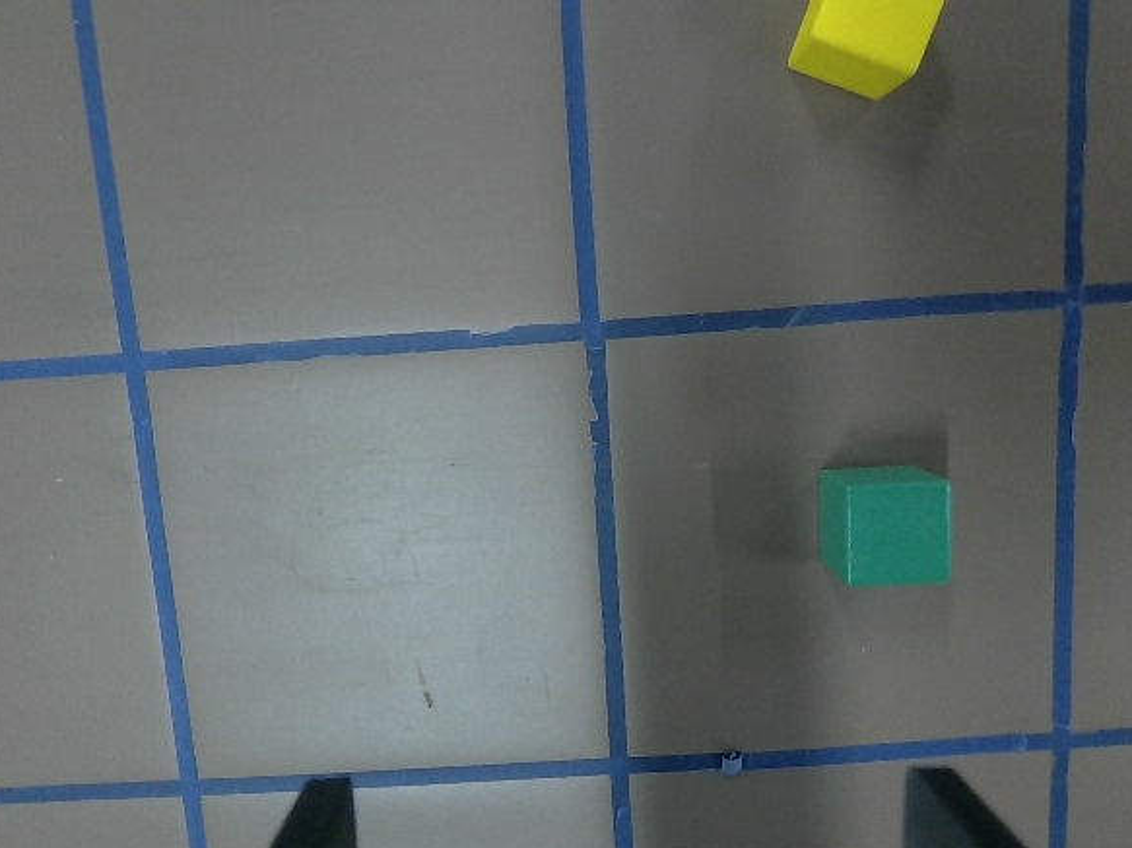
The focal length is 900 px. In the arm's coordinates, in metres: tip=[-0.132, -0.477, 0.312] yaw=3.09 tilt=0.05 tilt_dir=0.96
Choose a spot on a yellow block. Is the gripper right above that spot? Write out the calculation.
Yellow block: at (865, 47)
Where the gripper would land: (594, 486)
Offset right in the image ≈ 0.117 m
Offset up in the image ≈ 0.202 m
Image right, in the arm's axes = (cos(yaw), sin(yaw)) = (cos(3.09), sin(3.09)) = (-0.999, 0.052)
Image up, in the arm's axes = (-sin(yaw), cos(yaw)) = (-0.052, -0.999)
Move = offset right × image right + offset up × image up = 0.117 × (-0.999, 0.052) + 0.202 × (-0.052, -0.999) = (-0.127, -0.196) m
Goal = tip + move = (-0.132, -0.477) + (-0.127, -0.196) = (-0.259, -0.673) m
Length of the move = √((-0.127)² + (-0.196)²) = 0.234 m
Lined up (within 0.02 m)? 0.234 ≥ 0.02, so no
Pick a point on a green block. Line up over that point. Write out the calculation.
Green block: at (886, 515)
Where the gripper would land: (594, 486)
Offset right in the image ≈ 0.137 m
Offset up in the image ≈ -0.006 m
Image right, in the arm's axes = (cos(yaw), sin(yaw)) = (cos(3.09), sin(3.09)) = (-0.999, 0.052)
Image up, in the arm's axes = (-sin(yaw), cos(yaw)) = (-0.052, -0.999)
Move = offset right × image right + offset up × image up = 0.137 × (-0.999, 0.052) + (-0.006) × (-0.052, -0.999) = (-0.137, 0.013) m
Goal = tip + move = (-0.132, -0.477) + (-0.137, 0.013) = (-0.269, -0.464) m
Length of the move = √((-0.137)² + 0.013²) = 0.138 m
Already lined up (within 0.02 m)? 0.138 ≥ 0.02, so no
